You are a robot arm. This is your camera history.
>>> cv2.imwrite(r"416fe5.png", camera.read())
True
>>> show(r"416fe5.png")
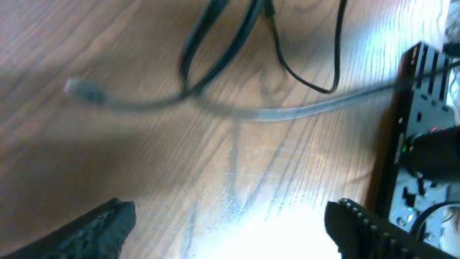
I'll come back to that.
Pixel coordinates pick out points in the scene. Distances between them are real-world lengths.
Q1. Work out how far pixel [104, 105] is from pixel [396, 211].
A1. 36.0 cm

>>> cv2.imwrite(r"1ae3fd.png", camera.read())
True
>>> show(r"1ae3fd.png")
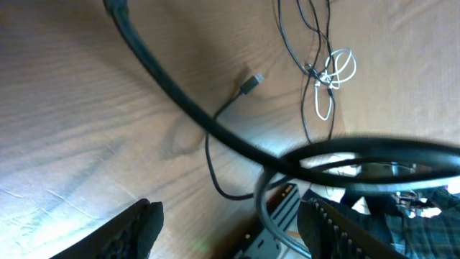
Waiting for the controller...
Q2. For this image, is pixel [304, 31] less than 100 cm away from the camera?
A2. yep

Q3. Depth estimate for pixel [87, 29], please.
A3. 20.4 cm

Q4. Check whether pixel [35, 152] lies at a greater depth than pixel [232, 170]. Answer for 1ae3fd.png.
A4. nope

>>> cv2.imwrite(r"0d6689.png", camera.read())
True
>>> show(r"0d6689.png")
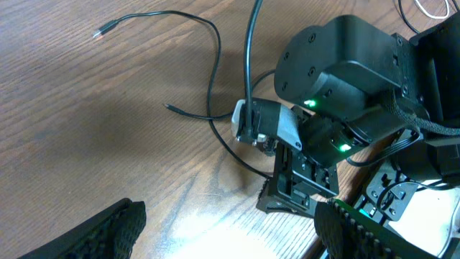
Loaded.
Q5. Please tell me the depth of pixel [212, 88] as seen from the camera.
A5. 38.4 cm

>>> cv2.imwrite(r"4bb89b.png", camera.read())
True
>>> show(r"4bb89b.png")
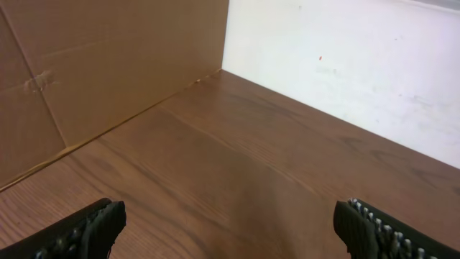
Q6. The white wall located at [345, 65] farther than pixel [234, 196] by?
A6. 18.9 cm

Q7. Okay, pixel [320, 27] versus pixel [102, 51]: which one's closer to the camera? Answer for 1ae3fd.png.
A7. pixel [102, 51]

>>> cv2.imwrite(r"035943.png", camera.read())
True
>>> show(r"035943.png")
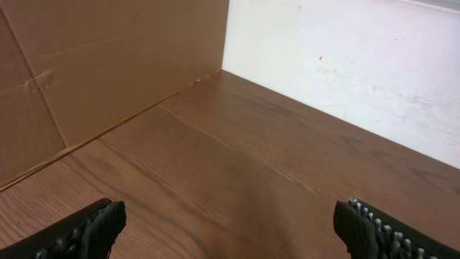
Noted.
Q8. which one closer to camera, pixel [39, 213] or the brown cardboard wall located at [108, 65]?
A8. pixel [39, 213]

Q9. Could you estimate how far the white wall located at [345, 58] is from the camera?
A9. 67.5 cm

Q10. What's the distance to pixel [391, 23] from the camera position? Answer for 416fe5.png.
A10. 40.1 cm

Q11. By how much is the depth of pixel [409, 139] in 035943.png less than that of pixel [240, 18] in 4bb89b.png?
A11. 10.3 cm

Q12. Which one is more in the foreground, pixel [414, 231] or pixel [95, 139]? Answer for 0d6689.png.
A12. pixel [95, 139]

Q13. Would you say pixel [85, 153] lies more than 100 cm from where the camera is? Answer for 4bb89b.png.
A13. nope

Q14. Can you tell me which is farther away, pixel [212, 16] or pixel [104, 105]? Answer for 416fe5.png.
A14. pixel [212, 16]

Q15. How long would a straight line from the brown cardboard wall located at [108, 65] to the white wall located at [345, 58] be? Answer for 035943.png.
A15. 62.8 cm

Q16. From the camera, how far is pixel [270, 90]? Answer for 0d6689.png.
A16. 40.5 cm

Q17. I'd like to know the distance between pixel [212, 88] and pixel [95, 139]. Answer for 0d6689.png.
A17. 18.8 cm

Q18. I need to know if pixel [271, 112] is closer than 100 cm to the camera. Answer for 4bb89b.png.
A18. yep

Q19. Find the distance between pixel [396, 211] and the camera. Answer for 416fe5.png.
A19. 27.3 cm

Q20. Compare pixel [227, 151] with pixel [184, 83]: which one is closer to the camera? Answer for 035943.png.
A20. pixel [227, 151]

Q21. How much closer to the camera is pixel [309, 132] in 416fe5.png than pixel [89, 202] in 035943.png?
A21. 13.4 cm

